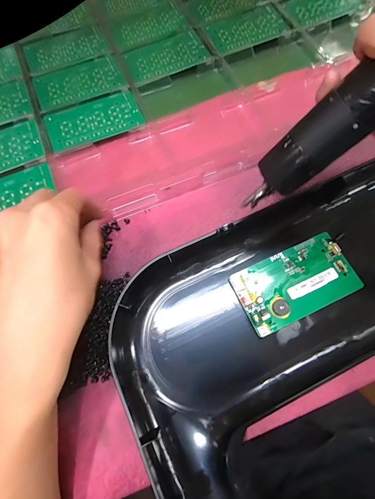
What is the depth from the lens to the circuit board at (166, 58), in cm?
36.9
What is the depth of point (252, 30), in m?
0.38
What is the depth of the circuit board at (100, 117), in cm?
32.5
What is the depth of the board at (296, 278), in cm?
25.7
